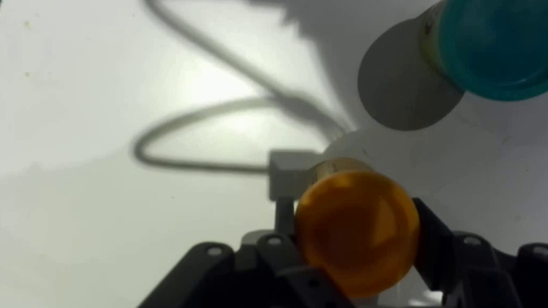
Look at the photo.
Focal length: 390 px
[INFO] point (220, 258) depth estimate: 11.3 cm
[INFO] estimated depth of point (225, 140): 21.1 cm
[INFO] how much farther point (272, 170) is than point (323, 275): 11.5 cm
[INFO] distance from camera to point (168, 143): 21.4 cm
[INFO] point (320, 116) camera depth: 20.3 cm
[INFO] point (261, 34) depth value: 19.5 cm
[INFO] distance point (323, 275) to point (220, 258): 3.2 cm
